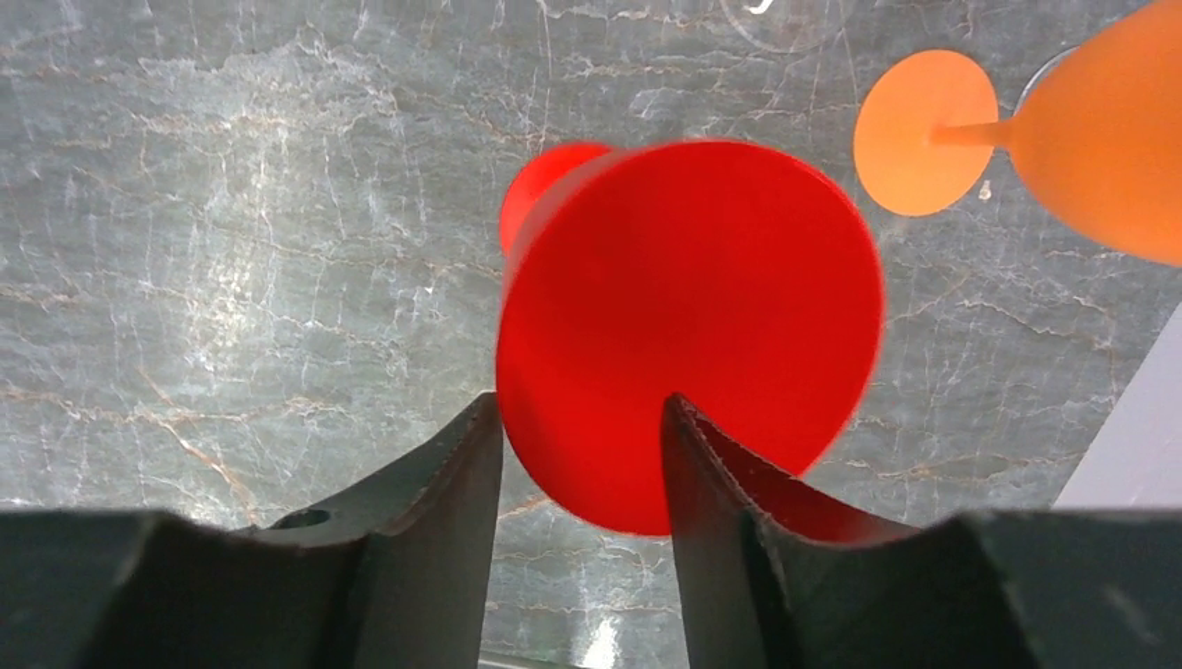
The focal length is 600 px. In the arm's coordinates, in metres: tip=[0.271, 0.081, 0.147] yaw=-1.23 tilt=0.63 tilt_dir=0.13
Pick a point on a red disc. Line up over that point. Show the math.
Red disc: at (696, 272)
Spot straight below the gripper: (581, 404)
Gap right in the image ≈ 0.020 m
Gap up in the image ≈ 0.035 m
Image right, in the arm's axes = (cos(yaw), sin(yaw)) = (cos(-1.23), sin(-1.23)) = (0.334, -0.942)
Image up, in the arm's axes = (-sin(yaw), cos(yaw)) = (0.942, 0.334)
Move = gap right × image right + gap up × image up = 0.020 × (0.334, -0.942) + 0.035 × (0.942, 0.334) = (0.040, -0.007) m
Goal = tip + move = (0.271, 0.081) + (0.040, -0.007) = (0.311, 0.074) m
Length of the move = √(0.040² + (-0.007)²) = 0.041 m
Lined up to begin with (within 0.02 m)? 0.041 ≥ 0.02, so no
